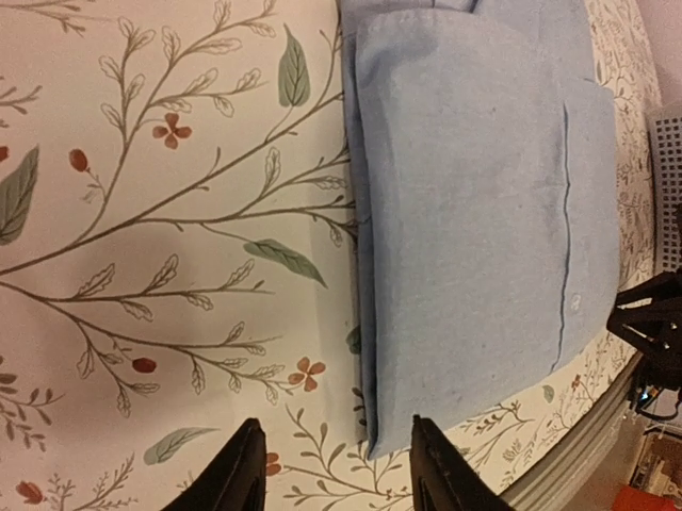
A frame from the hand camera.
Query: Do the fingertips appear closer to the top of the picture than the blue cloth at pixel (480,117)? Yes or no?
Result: no
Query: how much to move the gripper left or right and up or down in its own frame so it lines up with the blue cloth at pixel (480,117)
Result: 62 millimetres to the right and 78 millimetres up
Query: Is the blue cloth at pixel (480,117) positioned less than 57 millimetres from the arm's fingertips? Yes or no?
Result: no
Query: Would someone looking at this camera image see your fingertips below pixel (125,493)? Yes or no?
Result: no
